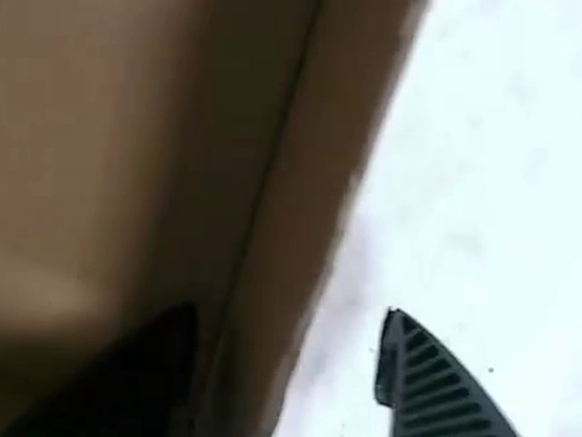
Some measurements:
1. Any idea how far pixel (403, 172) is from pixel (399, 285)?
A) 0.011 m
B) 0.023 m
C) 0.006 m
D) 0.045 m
B
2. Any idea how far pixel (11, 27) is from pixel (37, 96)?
0.012 m
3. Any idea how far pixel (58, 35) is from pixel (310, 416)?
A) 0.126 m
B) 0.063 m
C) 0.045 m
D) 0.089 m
D
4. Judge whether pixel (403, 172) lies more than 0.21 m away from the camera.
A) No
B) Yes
A
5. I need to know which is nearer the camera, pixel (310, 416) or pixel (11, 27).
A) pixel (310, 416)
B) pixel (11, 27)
B
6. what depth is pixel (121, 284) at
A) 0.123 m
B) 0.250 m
A
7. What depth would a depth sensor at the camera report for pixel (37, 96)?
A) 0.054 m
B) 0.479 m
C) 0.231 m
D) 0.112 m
D
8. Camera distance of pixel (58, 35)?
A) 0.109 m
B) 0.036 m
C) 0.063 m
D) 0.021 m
A
